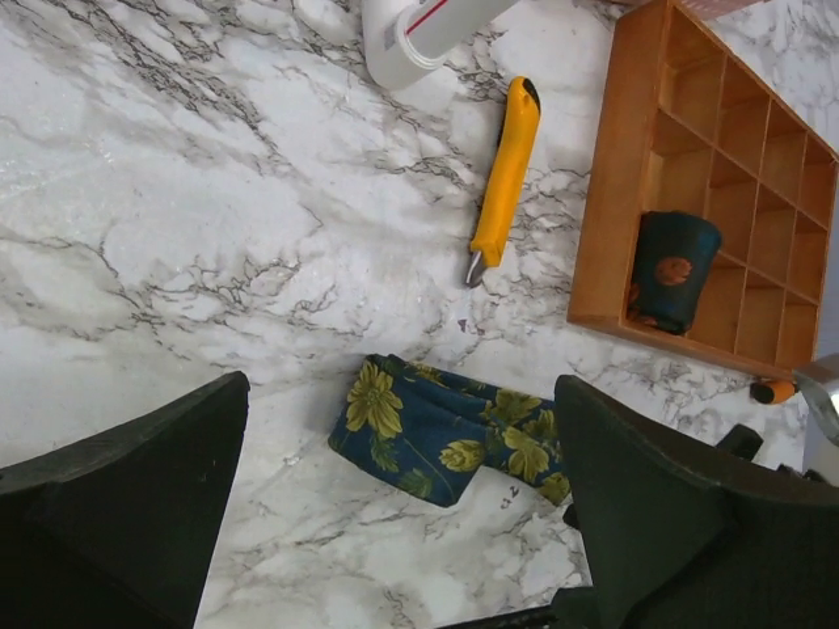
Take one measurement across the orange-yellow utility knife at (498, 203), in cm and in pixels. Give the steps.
Actual span ≈ 13.7 cm
Edge pixels: (480, 280), (529, 82)
Span in pixels = √((529 - 480)² + (280 - 82)²) = 204 px
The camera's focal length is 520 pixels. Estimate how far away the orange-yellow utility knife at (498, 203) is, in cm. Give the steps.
Distance from the camera = focal length × actual span / span in pixels = 520 × 13.7 / 204 = 34.9 cm
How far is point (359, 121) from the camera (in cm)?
30.4
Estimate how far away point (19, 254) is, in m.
0.22
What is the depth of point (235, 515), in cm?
27.4
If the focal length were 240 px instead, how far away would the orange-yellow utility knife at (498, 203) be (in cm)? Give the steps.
Distance from the camera = focal length × actual span / span in pixels = 240 × 13.7 / 204 = 16.1 cm
